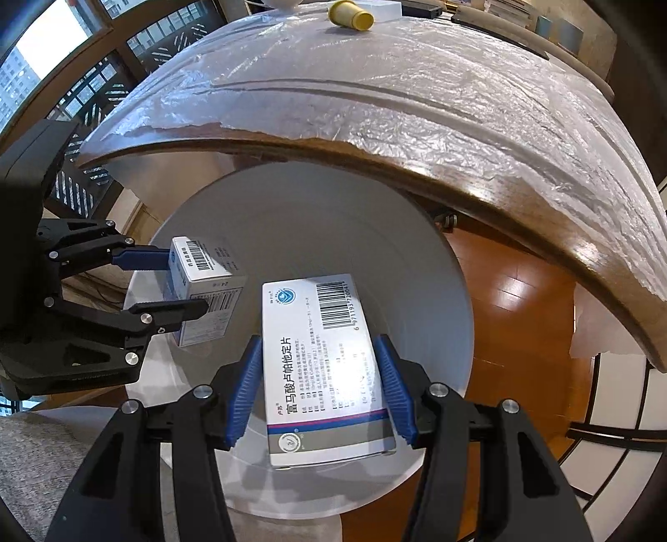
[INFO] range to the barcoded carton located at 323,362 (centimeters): 10
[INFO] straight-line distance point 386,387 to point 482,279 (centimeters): 97
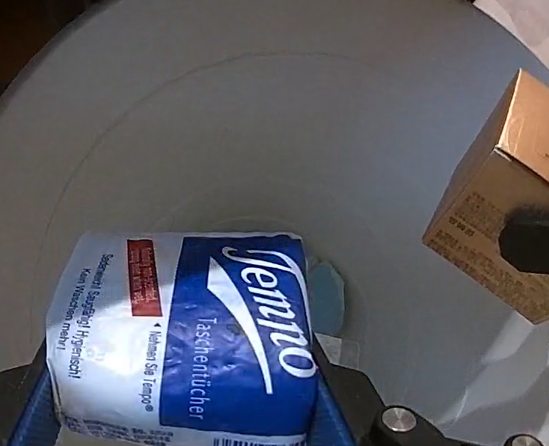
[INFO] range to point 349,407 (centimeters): 8
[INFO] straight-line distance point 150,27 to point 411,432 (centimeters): 13
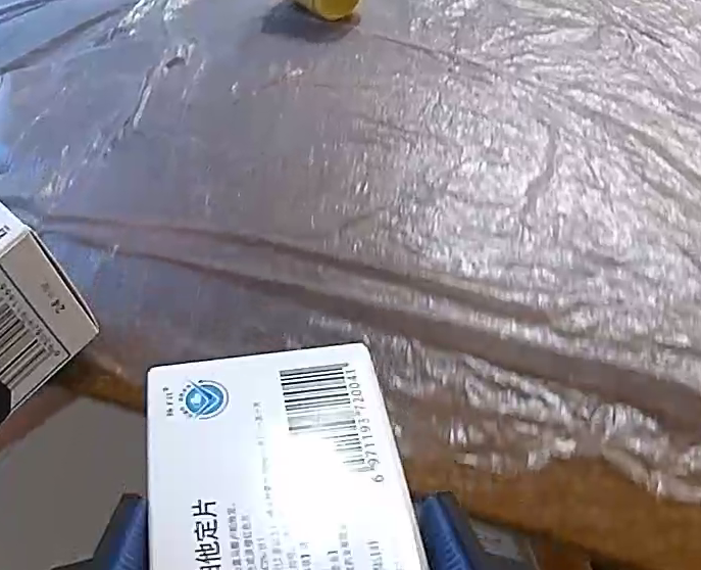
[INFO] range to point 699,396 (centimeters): 15
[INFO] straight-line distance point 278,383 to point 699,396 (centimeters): 11
